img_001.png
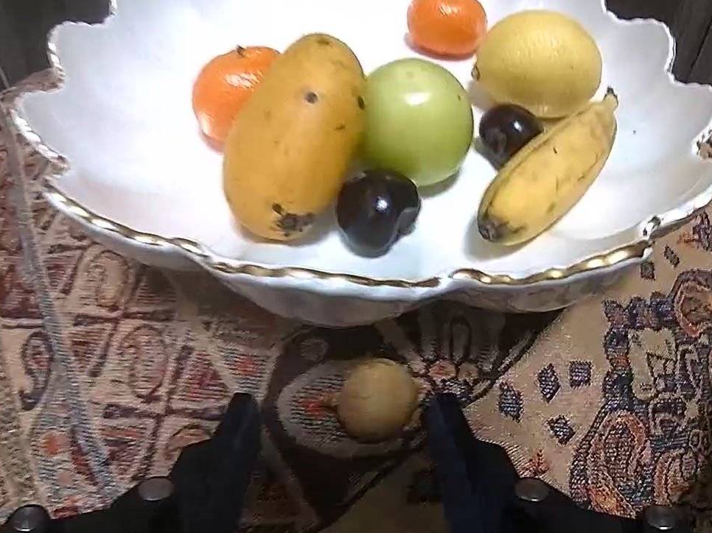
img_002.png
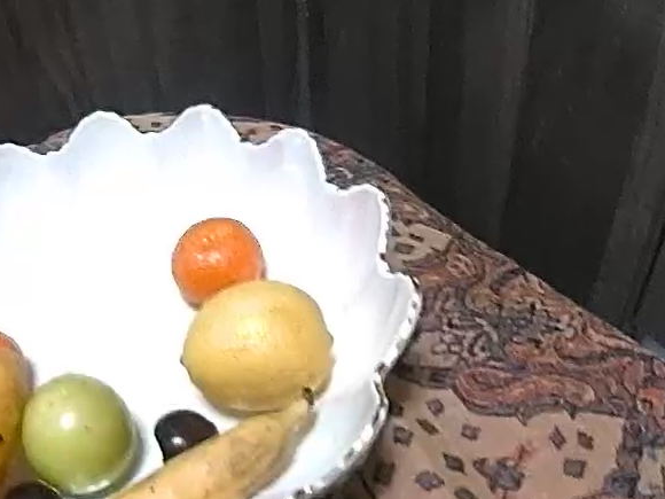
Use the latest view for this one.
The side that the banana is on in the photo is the left.
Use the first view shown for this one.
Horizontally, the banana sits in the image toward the right.
